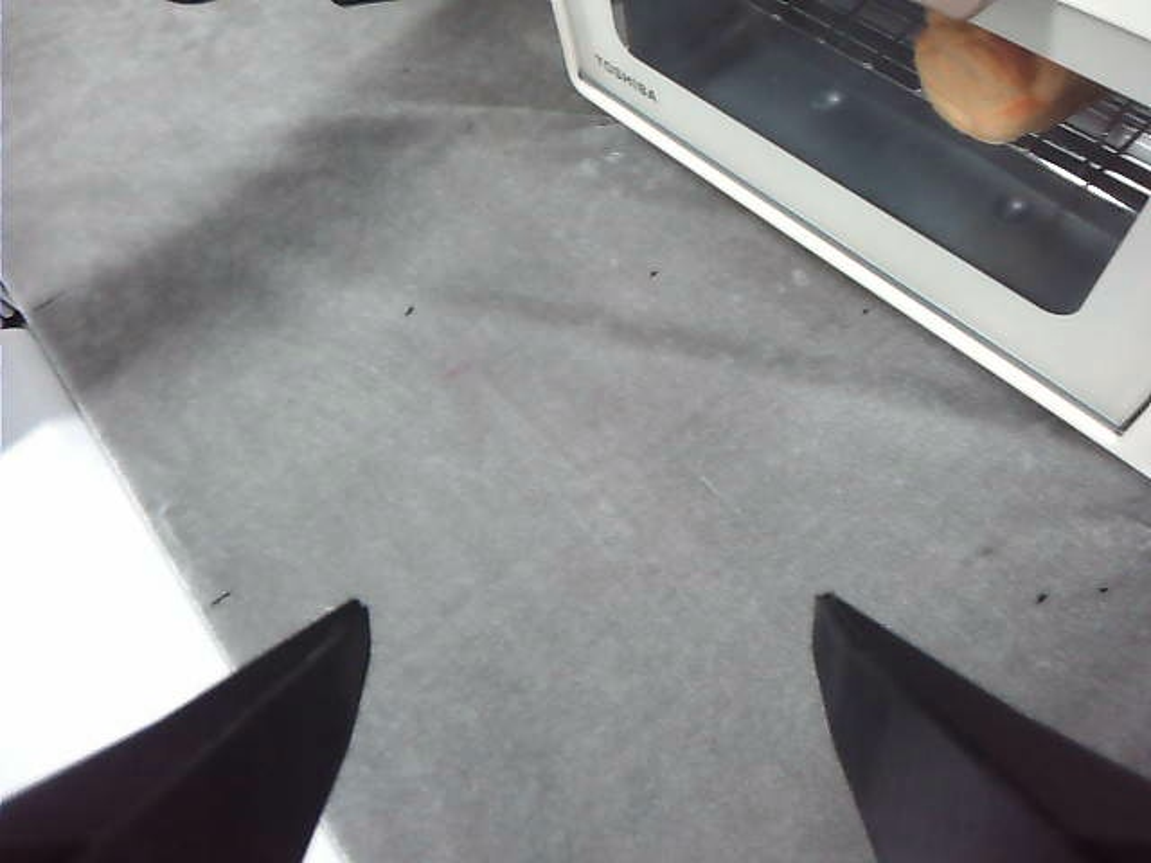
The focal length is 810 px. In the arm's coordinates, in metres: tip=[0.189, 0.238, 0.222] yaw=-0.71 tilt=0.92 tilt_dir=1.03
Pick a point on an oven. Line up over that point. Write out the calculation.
Oven: pixel (864, 236)
Spot straight below the gripper: (703, 787)
Error right in the image ≈ 0.081 m
Error up in the image ≈ 0.200 m
Image right, in the arm's axes = (cos(yaw), sin(yaw)) = (cos(-0.71), sin(-0.71)) = (0.758, -0.652)
Image up, in the arm's axes = (-sin(yaw), cos(yaw)) = (0.652, 0.758)
Move = error right × image right + error up × image up = 0.081 × (0.758, -0.652) + 0.200 × (0.652, 0.758) = (0.192, 0.099) m
Goal = tip + move = (0.189, 0.238) + (0.192, 0.099) = (0.381, 0.337) m
Length of the move = √(0.192² + 0.099²) = 0.216 m
Already lined up (within 0.02 m)? 0.216 ≥ 0.02, so no
